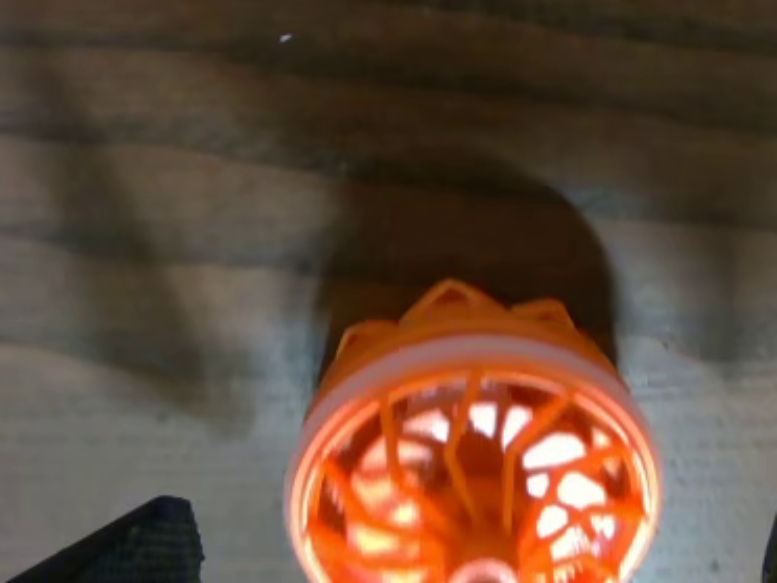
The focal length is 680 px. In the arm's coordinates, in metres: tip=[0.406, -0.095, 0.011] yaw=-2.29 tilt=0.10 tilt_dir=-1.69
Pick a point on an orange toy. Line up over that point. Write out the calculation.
Orange toy: pixel (473, 483)
Going straight down, the gripper lands at: (463, 535)
Gap right in the picture ≈ 0.000 m
Gap up in the picture ≈ 0.013 m
Picture right, in the arm's axes = (cos(yaw), sin(yaw)) = (cos(-2.29), sin(-2.29)) = (-0.659, -0.752)
Picture up, in the arm's axes = (-sin(yaw), cos(yaw)) = (0.752, -0.659)
Move = gap right × picture right + gap up × picture up = 0.000 × (-0.659, -0.752) + 0.013 × (0.752, -0.659) = (0.010, -0.009) m
Target = tip + move = (0.406, -0.095) + (0.010, -0.009) = (0.416, -0.104) m
Distance to move = √(0.010² + (-0.009)²) = 0.013 m
Lined up already (within 0.02 m)? 0.013 < 0.02, so yes
